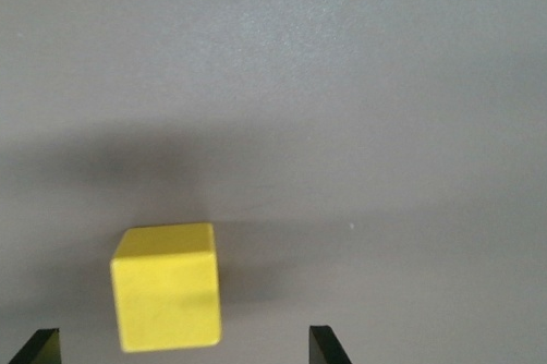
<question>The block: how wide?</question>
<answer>approx. 0.050 meters</answer>
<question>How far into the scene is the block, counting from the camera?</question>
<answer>approx. 0.201 meters</answer>
